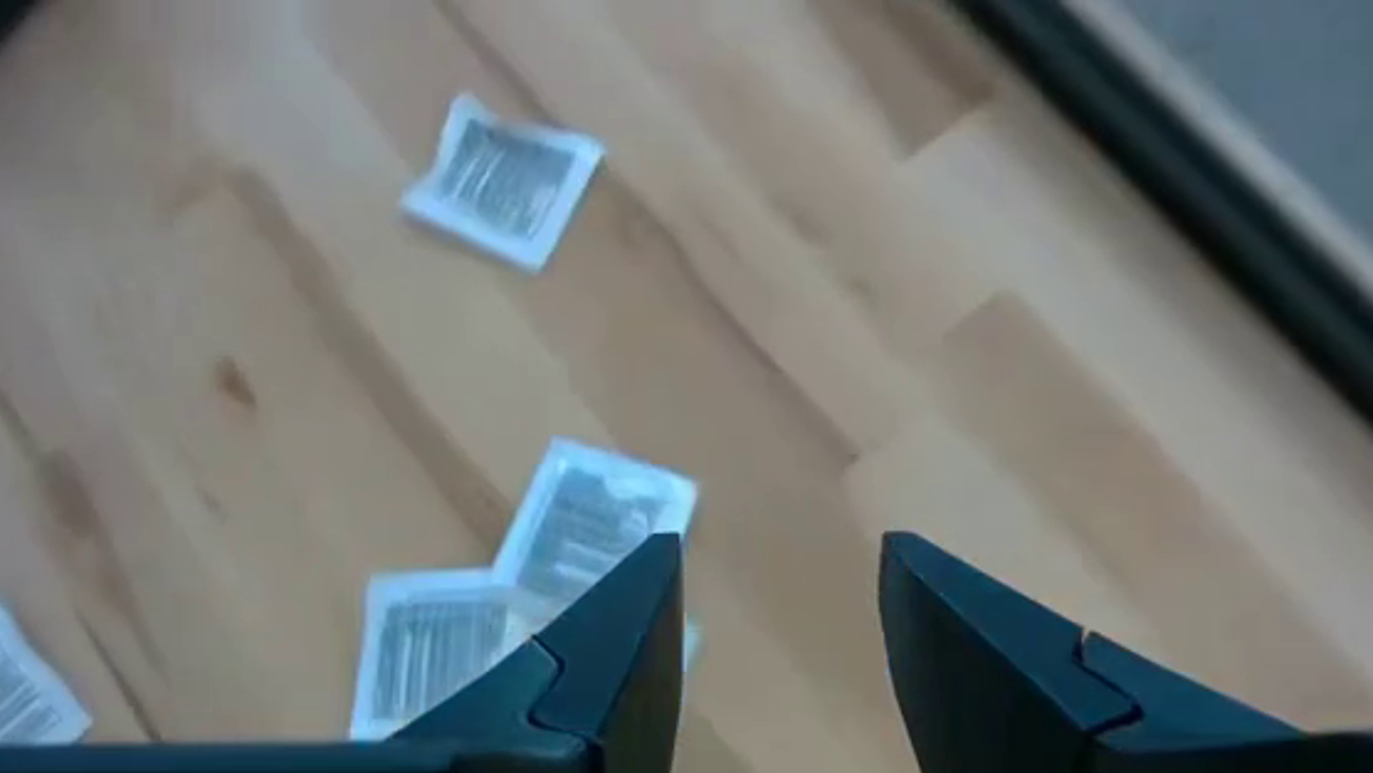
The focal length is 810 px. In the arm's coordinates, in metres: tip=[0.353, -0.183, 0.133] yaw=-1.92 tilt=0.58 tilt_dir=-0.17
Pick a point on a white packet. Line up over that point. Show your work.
White packet: pixel (497, 193)
Spot straight below the gripper: (811, 596)
Gap right in the image ≈ -0.105 m
Gap up in the image ≈ 0.136 m
Image right, in the arm's axes = (cos(yaw), sin(yaw)) = (cos(-1.92), sin(-1.92)) = (-0.342, -0.940)
Image up, in the arm's axes = (-sin(yaw), cos(yaw)) = (0.940, -0.342)
Move = gap right * image right + gap up * image up = -0.105 * (-0.342, -0.940) + 0.136 * (0.940, -0.342) = (0.164, 0.052) m
Target = tip + move = (0.353, -0.183) + (0.164, 0.052) = (0.517, -0.131) m
Distance to move = sqrt(0.164^2 + 0.052^2) = 0.172 m
Lined up before moving (within 0.02 m)? 0.172 >= 0.02, so no
